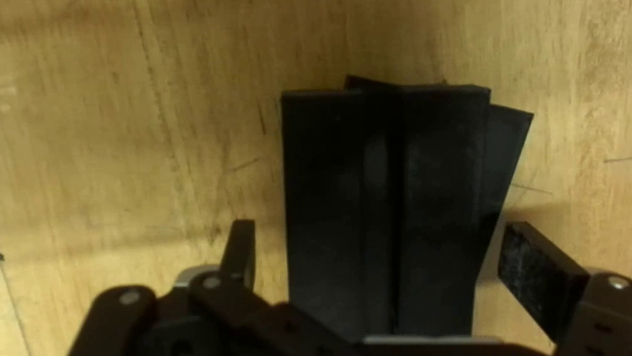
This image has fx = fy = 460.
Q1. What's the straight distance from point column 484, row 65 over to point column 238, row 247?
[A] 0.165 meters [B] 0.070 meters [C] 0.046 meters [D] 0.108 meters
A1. D

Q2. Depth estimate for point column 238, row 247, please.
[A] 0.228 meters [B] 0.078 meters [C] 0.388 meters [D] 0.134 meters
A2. D

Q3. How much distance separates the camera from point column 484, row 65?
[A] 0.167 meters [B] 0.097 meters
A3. A

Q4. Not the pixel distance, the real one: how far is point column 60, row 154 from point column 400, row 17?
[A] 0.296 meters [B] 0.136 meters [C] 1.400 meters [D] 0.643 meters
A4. B

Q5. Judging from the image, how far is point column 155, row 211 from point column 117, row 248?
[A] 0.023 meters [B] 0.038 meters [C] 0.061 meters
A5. A

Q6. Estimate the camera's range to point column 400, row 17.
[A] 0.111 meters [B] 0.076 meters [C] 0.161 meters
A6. C

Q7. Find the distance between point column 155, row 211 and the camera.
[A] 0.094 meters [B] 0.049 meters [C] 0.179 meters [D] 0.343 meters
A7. C

